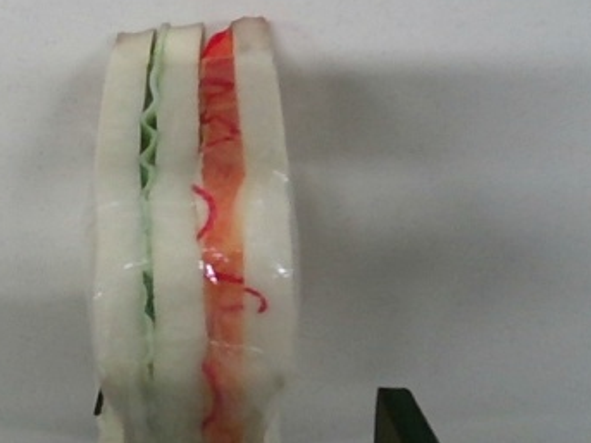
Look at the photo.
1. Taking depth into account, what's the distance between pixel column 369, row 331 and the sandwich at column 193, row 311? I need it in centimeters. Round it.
10 cm.
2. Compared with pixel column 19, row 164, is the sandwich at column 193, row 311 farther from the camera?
No.
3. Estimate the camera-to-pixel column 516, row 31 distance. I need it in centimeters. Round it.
21 cm.
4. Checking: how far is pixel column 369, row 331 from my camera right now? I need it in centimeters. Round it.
24 cm.
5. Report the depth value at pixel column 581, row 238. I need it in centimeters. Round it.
24 cm.
